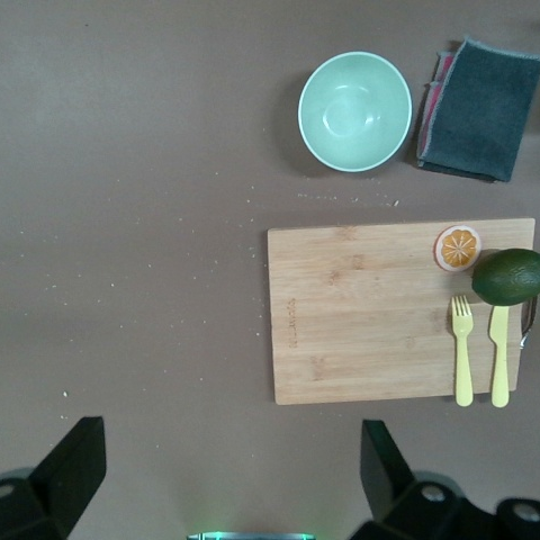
(1) How far would I have to move to get from the yellow plastic fork at (x=461, y=317) to the rectangular bamboo cutting board at (x=361, y=293) in a straight line?
(A) 131 mm (B) 31 mm (C) 64 mm (D) 267 mm
Solution: (A)
(2) Please work out how wide the orange slice at (x=457, y=250) is.
(A) 120 mm (B) 57 mm
Solution: (B)
(3) the pale green bowl at (x=354, y=106) how wide
(A) 216 mm (B) 389 mm (C) 120 mm
Solution: (C)
(4) Where along the depth axis is the yellow plastic fork at (x=461, y=317), counting from the camera?
(A) 278 mm (B) 549 mm (C) 1084 mm
Solution: (B)
